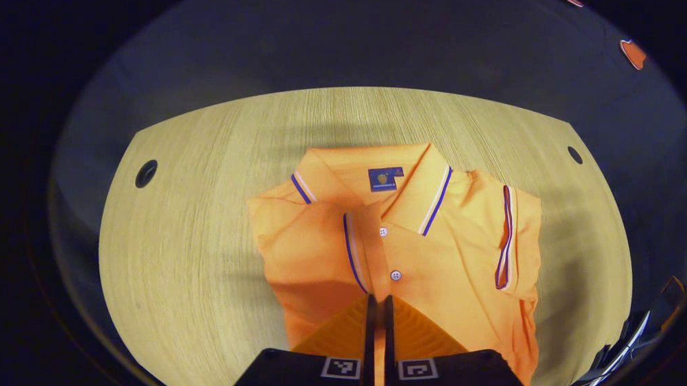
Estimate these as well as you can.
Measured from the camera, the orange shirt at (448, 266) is 18.6 cm away.
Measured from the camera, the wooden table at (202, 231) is 21.2 cm away.
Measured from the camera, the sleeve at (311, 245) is 19.6 cm away.
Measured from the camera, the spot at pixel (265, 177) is 24.5 cm away.
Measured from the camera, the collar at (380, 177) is 23.5 cm away.
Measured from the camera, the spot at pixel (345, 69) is 28.8 cm away.
